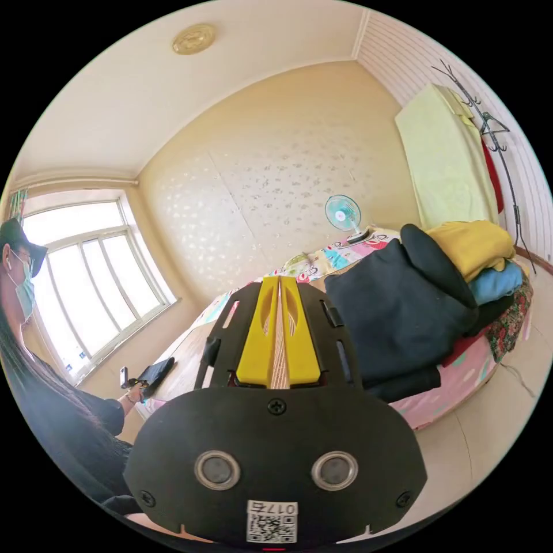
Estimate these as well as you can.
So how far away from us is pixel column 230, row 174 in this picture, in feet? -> 4.9 feet
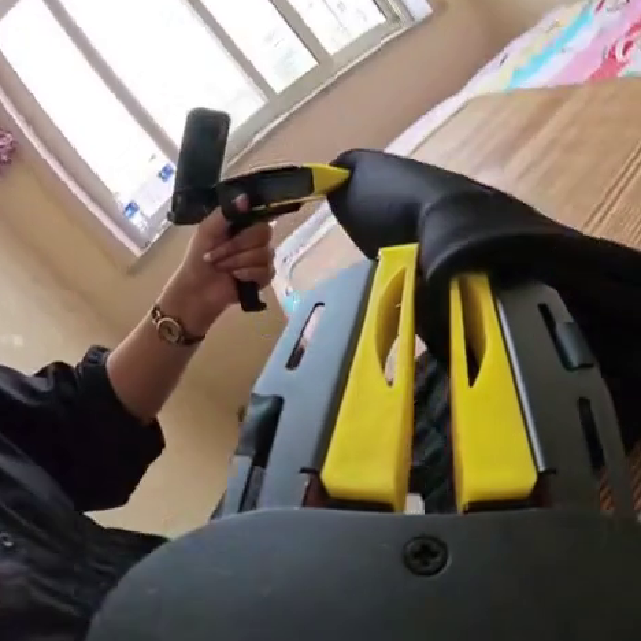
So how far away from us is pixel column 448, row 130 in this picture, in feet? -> 3.0 feet
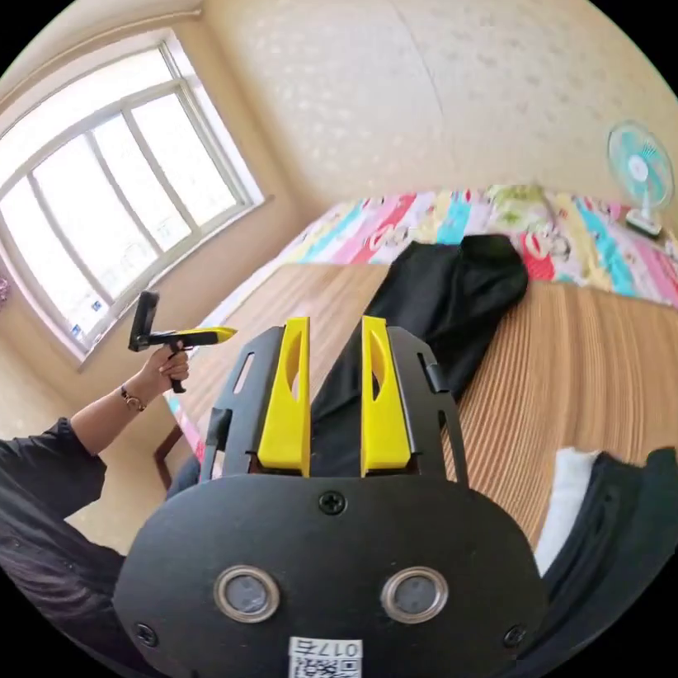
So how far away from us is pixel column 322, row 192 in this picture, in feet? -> 4.8 feet
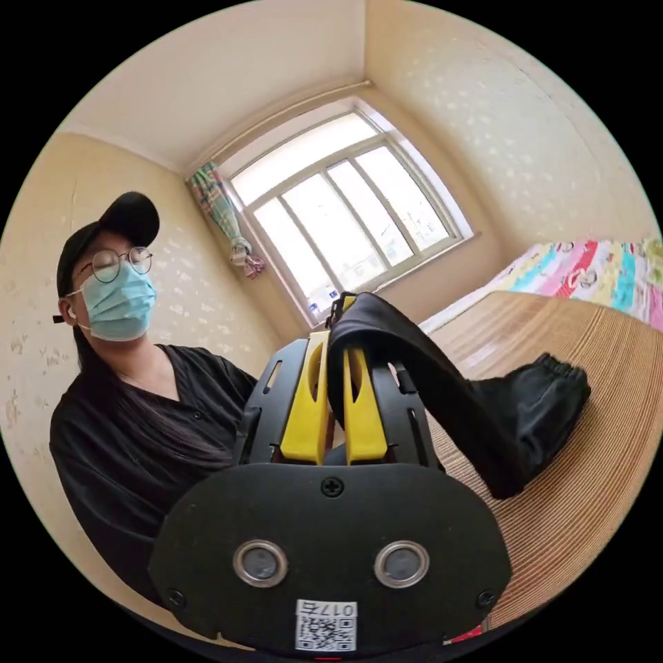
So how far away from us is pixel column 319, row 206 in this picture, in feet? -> 5.1 feet
